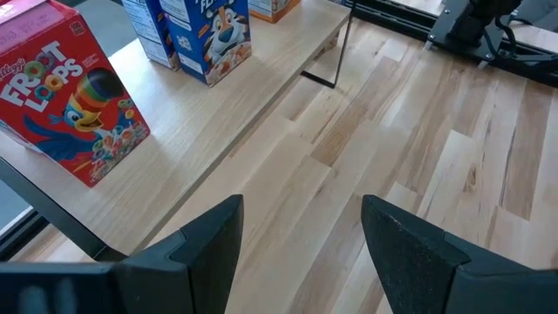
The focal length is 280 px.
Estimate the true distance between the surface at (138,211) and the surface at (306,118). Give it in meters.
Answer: approx. 0.314 m
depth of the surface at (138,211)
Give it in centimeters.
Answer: approx. 23.0 cm
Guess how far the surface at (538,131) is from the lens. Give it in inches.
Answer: approx. 18.3 in
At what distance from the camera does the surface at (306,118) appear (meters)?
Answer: approx. 0.476 m
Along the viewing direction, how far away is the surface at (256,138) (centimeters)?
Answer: approx. 45.3 cm
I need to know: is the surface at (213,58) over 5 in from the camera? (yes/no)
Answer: yes
